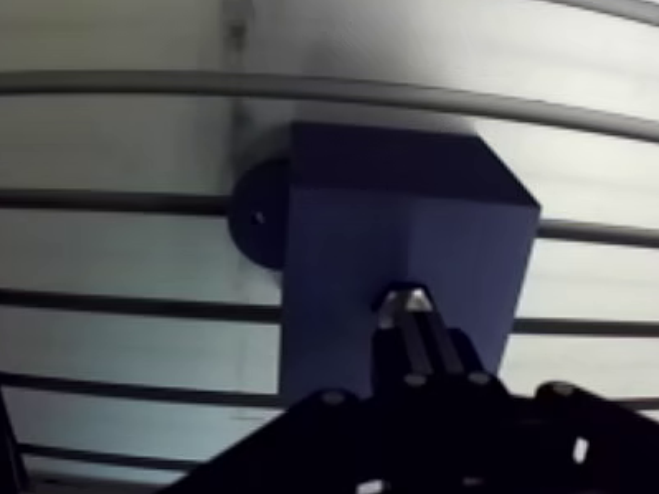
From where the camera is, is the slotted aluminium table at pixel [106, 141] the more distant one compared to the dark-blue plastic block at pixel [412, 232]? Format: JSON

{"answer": true}

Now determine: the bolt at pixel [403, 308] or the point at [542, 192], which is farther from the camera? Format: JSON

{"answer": "point at [542, 192]"}

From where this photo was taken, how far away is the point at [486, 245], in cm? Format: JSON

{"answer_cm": 18.7}

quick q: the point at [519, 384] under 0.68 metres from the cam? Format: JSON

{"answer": true}

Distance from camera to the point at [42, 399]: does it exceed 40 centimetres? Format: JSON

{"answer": false}

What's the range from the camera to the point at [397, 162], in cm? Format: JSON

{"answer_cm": 20.4}

